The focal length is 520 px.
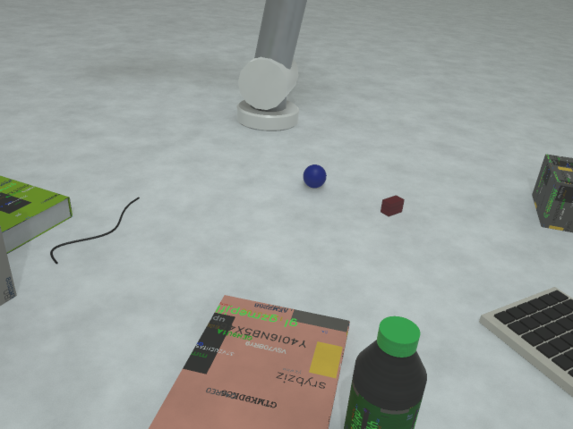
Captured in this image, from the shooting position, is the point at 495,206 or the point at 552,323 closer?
the point at 552,323

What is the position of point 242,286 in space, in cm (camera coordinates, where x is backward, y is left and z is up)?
(-63.6, 5.4, -8.8)

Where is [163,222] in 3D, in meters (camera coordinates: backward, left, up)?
(-0.755, 0.178, -0.012)

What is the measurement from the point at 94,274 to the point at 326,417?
34.0cm

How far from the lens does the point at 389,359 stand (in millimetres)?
381

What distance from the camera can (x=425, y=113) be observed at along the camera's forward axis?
1.297 meters

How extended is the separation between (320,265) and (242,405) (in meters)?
0.256

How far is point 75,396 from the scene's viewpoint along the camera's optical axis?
1.564 feet

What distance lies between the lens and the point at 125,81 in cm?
137.2

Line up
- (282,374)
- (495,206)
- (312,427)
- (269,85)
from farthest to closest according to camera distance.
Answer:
(269,85), (495,206), (282,374), (312,427)

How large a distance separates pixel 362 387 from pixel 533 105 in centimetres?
127.4

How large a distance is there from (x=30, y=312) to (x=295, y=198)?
42.6 centimetres

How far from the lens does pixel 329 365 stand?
0.514m

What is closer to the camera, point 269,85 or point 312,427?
point 312,427

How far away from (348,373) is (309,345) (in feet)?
0.158

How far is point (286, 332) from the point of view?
1.813ft

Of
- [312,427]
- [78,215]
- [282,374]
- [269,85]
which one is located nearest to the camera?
[312,427]

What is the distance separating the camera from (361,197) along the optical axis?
2.847 feet

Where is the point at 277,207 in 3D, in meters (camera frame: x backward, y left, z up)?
(-0.817, 0.013, 0.011)

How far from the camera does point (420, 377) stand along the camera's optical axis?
0.388 m

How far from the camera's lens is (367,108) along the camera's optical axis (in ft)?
4.262

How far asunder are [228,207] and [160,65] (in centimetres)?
89.6

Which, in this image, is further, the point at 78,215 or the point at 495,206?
the point at 495,206
